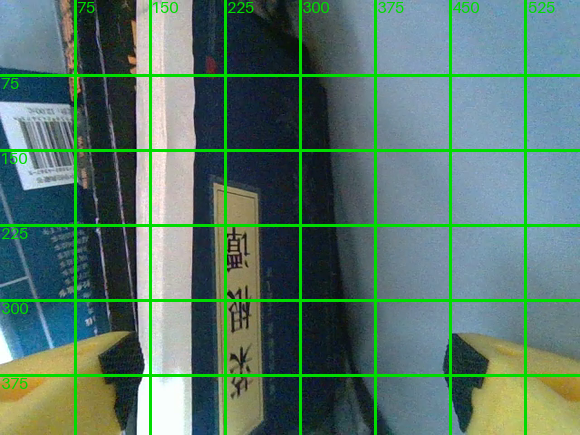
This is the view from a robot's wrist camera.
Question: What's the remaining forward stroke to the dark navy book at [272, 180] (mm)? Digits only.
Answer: 71

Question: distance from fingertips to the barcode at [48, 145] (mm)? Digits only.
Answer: 117

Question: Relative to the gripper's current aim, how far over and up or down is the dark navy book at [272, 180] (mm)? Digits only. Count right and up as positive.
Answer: [-8, 21]

